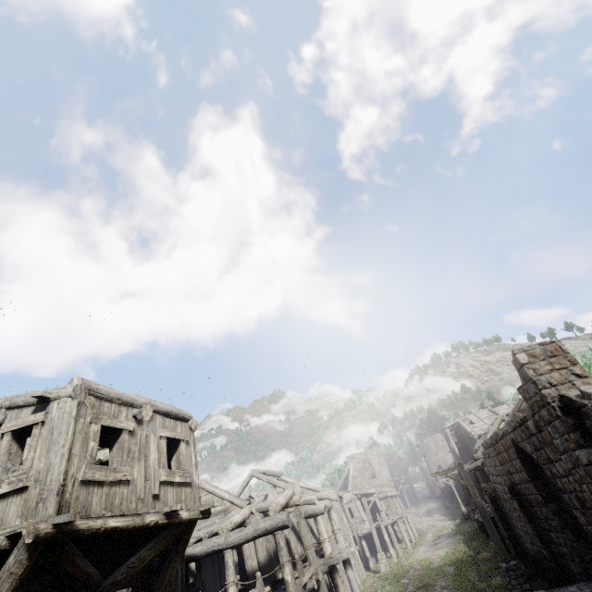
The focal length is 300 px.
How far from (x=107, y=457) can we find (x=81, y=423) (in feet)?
17.5

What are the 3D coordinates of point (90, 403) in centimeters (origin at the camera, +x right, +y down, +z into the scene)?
(-508, 266, 731)

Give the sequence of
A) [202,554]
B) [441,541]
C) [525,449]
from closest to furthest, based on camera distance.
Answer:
[525,449], [202,554], [441,541]

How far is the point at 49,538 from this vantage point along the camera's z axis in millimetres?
5402

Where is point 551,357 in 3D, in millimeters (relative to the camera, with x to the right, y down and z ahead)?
(7230, 1739, 8367)

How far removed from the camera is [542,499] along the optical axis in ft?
37.0

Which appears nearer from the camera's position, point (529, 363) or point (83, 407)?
point (83, 407)

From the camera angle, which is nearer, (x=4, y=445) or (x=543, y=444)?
(x=4, y=445)

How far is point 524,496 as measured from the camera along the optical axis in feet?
42.2

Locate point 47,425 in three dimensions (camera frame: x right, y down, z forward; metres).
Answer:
(-5.66, 2.94, 6.74)

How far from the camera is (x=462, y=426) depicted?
41062 millimetres

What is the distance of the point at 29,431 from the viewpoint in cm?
714

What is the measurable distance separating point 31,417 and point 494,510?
22.8 m

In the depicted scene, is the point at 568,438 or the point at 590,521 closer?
the point at 568,438

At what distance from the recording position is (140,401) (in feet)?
28.7

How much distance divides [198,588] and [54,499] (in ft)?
40.8

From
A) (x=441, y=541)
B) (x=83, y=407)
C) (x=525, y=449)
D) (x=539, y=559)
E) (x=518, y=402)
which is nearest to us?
(x=83, y=407)

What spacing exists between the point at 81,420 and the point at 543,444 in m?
13.5

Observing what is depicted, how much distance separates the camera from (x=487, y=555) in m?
18.3

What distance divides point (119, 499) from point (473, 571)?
19.4 metres

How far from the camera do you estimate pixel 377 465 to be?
49188mm

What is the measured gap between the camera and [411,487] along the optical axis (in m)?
65.7

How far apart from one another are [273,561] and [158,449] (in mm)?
9801
